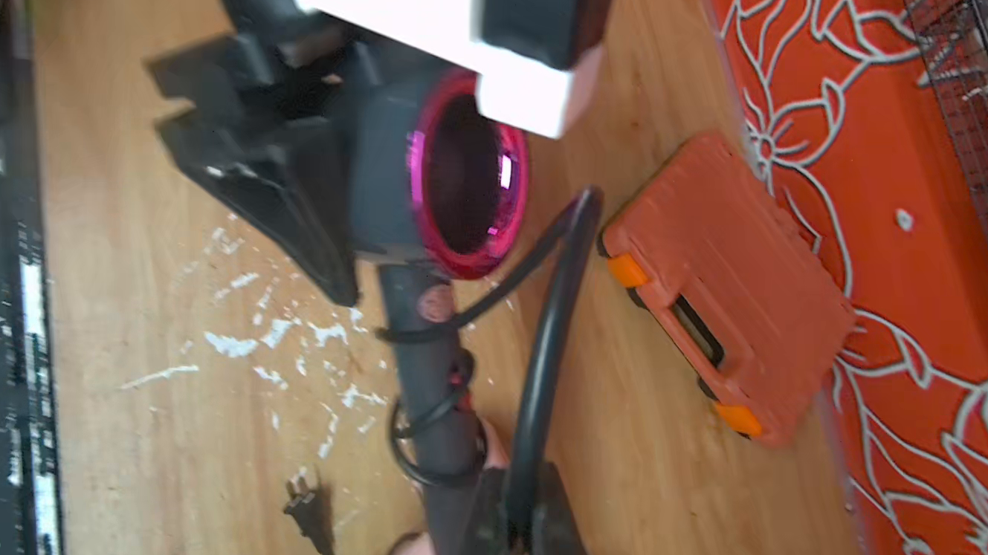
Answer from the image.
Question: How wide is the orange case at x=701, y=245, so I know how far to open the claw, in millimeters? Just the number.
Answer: 268

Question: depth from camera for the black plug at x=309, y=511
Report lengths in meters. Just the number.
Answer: 0.431

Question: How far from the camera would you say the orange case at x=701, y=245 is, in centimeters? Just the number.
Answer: 52.6

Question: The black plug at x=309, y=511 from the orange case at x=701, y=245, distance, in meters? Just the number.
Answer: 0.437

